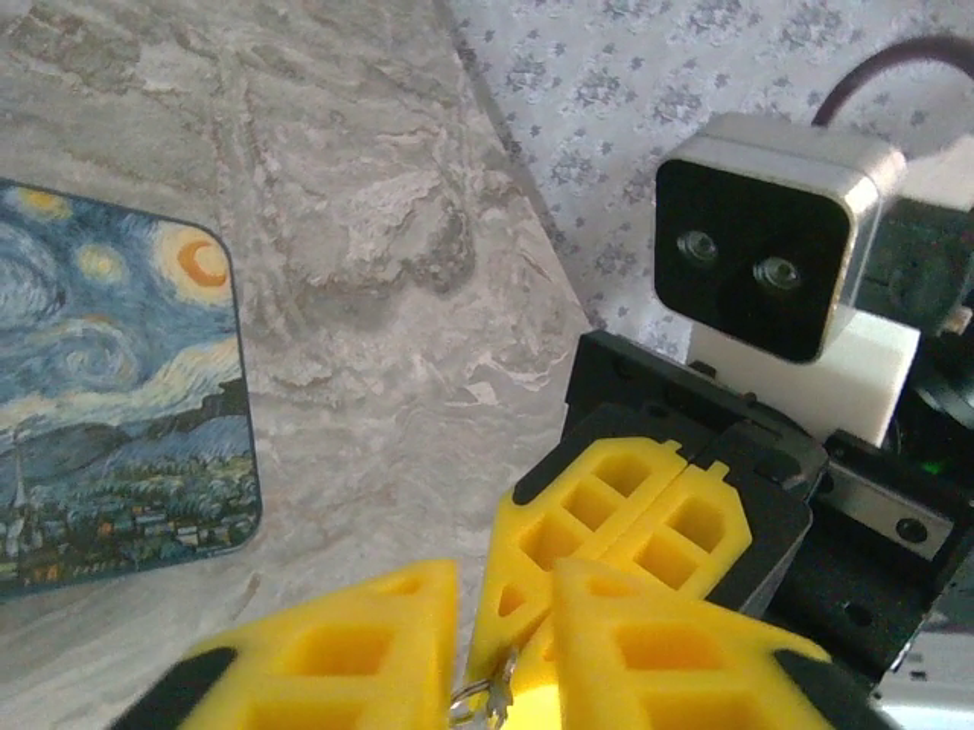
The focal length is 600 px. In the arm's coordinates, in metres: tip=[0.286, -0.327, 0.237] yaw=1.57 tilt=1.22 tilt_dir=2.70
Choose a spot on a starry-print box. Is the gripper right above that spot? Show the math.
Starry-print box: pixel (130, 467)
Going straight down, the gripper lands at: (49, 675)
Gap right in the image: about -0.019 m (as if seen from straight overhead; perspective puts the point's pixel right of the landing spot)
Gap up in the image: about 0.054 m
Image right, in the arm's axes = (cos(yaw), sin(yaw)) = (cos(1.57), sin(1.57)) = (0.001, 1.000)
Image up, in the arm's axes = (-sin(yaw), cos(yaw)) = (-1.000, 0.001)
Move = gap right * image right + gap up * image up = -0.019 * (0.001, 1.000) + 0.054 * (-1.000, 0.001) = (-0.054, -0.019) m
Goal = tip + move = (0.286, -0.327) + (-0.054, -0.019) = (0.232, -0.346) m
Length of the move = sqrt((-0.054)^2 + (-0.019)^2) = 0.057 m
Lined up (within 0.02 m)? 0.057 >= 0.02, so no
